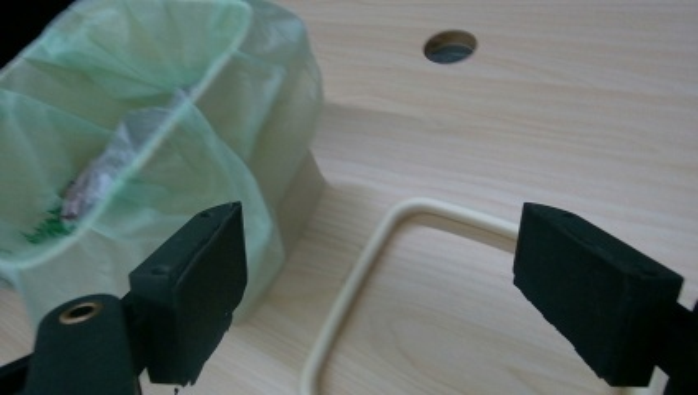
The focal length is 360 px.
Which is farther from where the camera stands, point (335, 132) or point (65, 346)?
point (335, 132)

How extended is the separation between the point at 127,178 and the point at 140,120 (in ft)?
0.30

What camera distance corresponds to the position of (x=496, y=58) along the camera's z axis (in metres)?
0.32

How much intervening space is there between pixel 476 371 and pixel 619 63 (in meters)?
0.26

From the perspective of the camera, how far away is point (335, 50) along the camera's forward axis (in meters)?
0.38

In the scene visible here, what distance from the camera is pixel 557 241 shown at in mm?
81

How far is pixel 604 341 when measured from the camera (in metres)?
0.07

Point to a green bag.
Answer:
[148,140]

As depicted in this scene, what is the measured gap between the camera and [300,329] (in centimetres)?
23.6

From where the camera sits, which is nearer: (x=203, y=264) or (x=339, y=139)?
(x=203, y=264)

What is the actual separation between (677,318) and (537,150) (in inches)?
8.61

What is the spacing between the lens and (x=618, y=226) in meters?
0.22

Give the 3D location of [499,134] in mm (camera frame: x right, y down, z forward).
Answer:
(118, -50, 275)

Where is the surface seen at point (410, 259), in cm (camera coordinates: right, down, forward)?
(4.3, 4.1, 24.2)

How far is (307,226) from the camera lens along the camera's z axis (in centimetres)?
27.6

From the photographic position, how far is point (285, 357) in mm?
230

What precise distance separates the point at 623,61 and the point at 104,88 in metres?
0.39

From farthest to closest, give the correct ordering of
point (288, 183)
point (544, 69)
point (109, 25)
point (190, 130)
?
point (544, 69) → point (109, 25) → point (288, 183) → point (190, 130)
